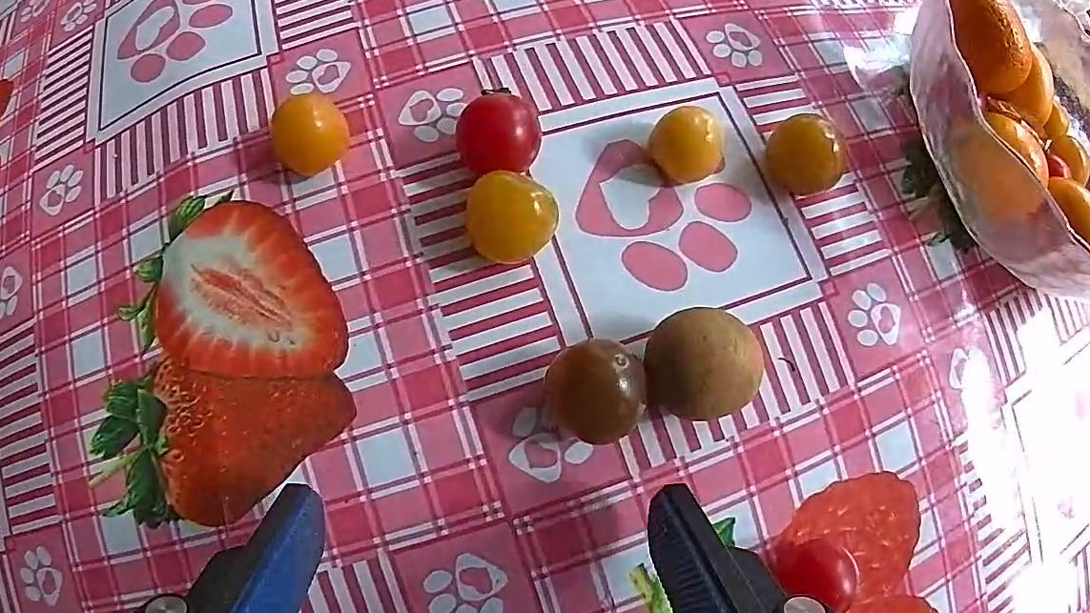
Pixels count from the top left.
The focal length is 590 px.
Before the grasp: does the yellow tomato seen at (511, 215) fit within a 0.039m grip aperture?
Yes.
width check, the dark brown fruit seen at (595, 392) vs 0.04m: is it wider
No.
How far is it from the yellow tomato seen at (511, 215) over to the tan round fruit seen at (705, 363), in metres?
Approx. 0.054m.
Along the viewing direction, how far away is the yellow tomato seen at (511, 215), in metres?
Approx. 0.131m.
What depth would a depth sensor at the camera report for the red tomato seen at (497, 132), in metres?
Approx. 0.136m.
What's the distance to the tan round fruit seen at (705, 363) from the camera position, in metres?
Approx. 0.116m.
